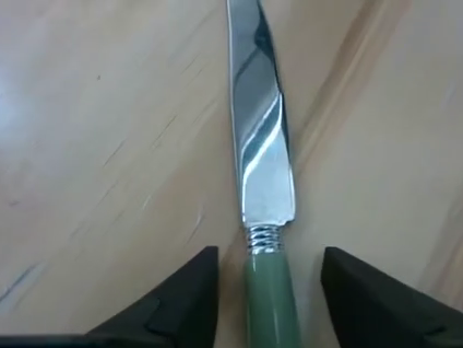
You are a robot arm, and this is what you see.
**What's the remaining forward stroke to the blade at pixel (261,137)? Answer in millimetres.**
7

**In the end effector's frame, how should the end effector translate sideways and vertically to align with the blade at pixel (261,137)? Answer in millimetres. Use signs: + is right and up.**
(-4, 37)

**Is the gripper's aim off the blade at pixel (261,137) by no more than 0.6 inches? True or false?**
false

